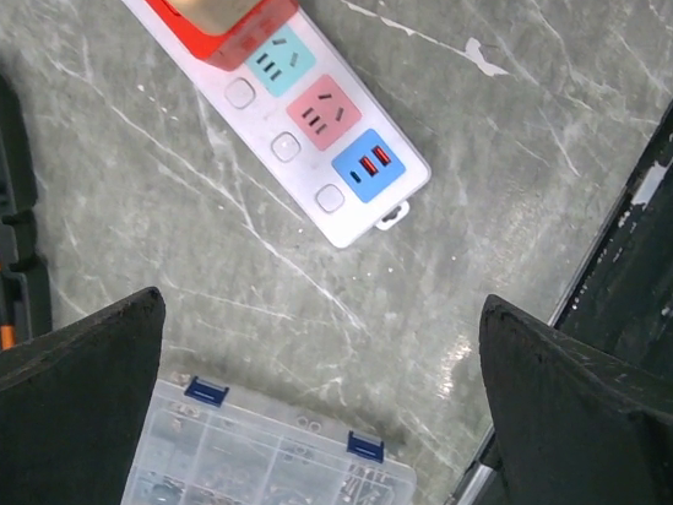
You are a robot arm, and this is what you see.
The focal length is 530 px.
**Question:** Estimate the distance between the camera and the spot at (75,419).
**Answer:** 100 mm

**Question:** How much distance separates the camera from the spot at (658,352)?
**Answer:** 367 mm

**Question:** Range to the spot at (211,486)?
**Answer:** 380 mm

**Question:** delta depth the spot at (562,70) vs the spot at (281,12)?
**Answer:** 46 mm

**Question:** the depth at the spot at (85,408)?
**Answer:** 103 mm

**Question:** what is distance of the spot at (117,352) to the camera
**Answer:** 117 mm

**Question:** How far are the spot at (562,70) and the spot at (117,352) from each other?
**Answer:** 317 mm

